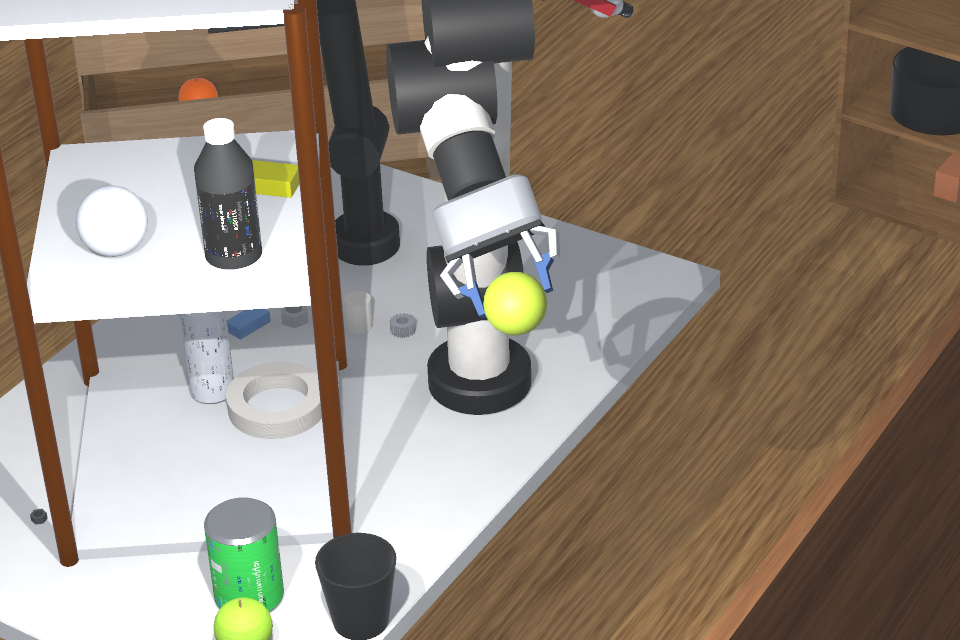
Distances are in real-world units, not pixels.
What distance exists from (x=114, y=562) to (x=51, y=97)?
514mm

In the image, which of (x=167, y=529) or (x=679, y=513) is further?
(x=679, y=513)

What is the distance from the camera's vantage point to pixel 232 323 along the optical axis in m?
2.670

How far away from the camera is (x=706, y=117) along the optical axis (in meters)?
4.249

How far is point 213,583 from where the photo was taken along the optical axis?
2265mm

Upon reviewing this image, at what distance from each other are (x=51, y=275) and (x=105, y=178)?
0.186 meters

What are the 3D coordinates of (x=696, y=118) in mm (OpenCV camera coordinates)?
(425, -396, 4247)

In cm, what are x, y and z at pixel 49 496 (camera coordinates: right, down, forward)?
(-45.6, 18.7, 228.8)

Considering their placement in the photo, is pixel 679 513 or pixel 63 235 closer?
pixel 63 235

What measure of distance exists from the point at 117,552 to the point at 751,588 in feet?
2.342

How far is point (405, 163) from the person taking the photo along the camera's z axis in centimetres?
383.4

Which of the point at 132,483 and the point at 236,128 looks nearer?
the point at 132,483

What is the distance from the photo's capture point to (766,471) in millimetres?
3378

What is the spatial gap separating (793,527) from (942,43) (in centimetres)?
177.8

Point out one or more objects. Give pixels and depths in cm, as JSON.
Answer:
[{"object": "block", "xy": [275, 178], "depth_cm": 230.7}, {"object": "can", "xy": [244, 552], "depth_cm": 221.2}]

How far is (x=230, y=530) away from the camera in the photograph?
221.8cm

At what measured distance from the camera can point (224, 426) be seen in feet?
8.234

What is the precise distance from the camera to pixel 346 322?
105.26 inches
